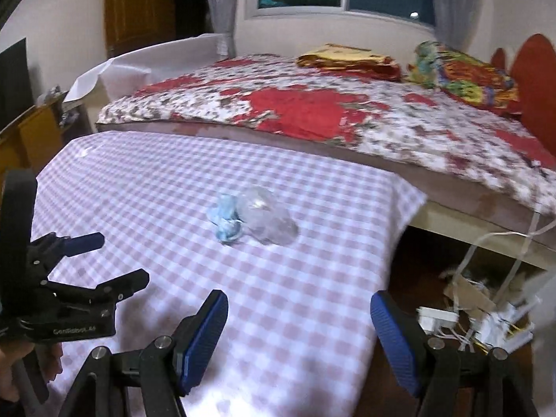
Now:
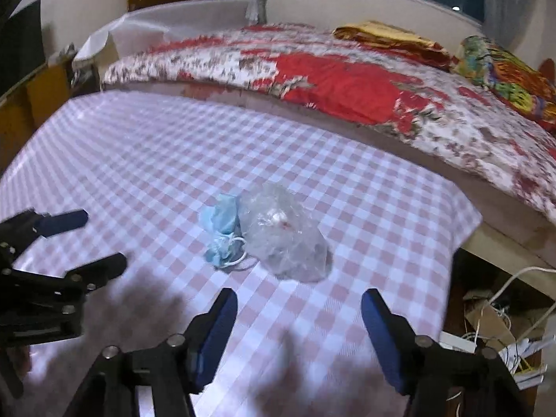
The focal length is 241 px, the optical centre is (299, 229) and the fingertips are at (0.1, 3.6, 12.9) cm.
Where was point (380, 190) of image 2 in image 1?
[332, 186]
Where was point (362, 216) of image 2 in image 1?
[319, 204]
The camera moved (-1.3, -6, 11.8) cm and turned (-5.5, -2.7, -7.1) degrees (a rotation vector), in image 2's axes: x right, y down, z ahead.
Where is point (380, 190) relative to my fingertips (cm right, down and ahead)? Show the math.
Match in image 1: (332, 186)
Lens distortion: too large to triangulate
Depth ≈ 29.6 cm
Right of the camera ≈ 10.5 cm
Down from the camera ≈ -5.0 cm
From the fingertips = (right, down, depth) − fingertips = (10.5, -5.0, 29.6) − (0.1, 3.6, 12.9) = (10.4, -8.6, 16.7) cm
Between the fingers? no
